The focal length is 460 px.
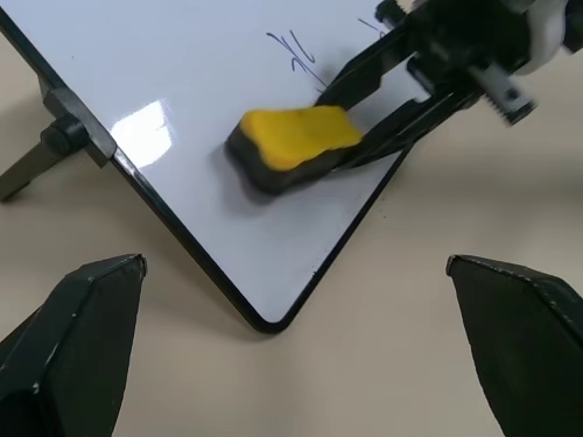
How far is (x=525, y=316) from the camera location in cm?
7.8

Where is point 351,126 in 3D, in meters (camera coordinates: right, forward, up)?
(0.030, 0.237, 0.047)

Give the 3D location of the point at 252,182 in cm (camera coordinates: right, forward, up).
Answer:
(-1.9, 21.8, 1.7)

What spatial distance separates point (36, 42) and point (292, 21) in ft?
0.50

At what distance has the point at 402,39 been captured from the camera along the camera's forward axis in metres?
0.24

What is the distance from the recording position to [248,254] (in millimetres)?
204

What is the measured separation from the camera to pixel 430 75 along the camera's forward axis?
24.3 cm

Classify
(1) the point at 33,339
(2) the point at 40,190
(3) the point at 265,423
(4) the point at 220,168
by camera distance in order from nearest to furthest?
(1) the point at 33,339 → (3) the point at 265,423 → (4) the point at 220,168 → (2) the point at 40,190

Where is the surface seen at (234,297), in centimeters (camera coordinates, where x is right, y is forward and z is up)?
(-2.4, 19.3, -3.4)

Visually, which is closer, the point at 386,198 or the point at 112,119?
the point at 112,119

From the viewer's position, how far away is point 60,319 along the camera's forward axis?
0.06m

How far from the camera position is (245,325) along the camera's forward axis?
205 mm

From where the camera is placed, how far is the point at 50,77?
0.17m

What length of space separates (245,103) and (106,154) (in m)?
0.08

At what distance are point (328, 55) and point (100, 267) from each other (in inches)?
9.50

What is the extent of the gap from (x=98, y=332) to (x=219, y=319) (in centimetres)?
13.7

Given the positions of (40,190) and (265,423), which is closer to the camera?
(265,423)

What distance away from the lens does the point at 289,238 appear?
22.2 cm

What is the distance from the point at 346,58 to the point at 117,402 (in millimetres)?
269

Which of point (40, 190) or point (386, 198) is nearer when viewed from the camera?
point (40, 190)

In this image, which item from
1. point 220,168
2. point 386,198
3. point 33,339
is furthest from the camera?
point 386,198

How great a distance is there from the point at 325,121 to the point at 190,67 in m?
0.07

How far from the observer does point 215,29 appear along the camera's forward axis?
9.11 inches
